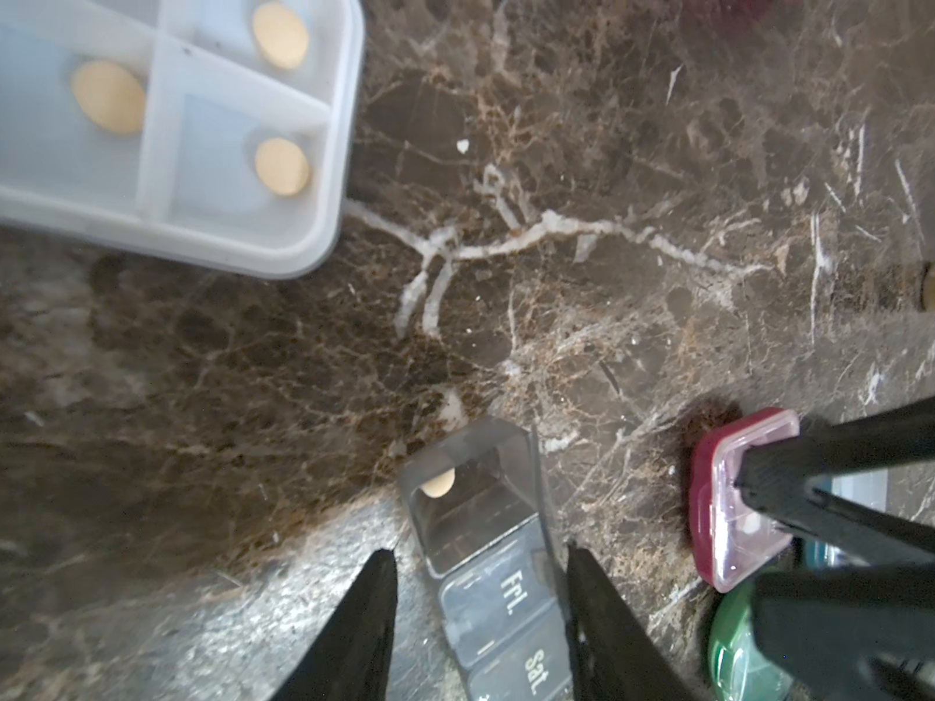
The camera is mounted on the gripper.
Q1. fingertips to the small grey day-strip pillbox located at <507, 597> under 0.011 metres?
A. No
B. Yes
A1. A

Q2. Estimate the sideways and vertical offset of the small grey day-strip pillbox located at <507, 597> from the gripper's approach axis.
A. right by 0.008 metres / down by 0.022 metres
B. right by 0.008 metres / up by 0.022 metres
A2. A

